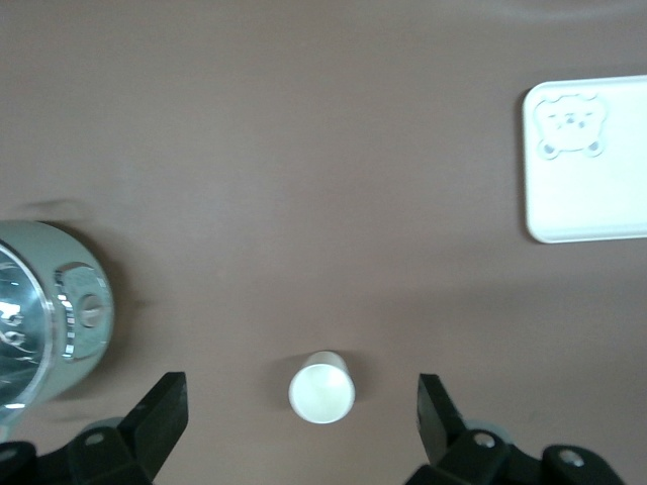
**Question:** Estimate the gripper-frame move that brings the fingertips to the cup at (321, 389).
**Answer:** right: 0.2 inches, down: 5.5 inches, forward: 12.0 inches

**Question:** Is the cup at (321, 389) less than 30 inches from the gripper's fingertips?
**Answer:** yes

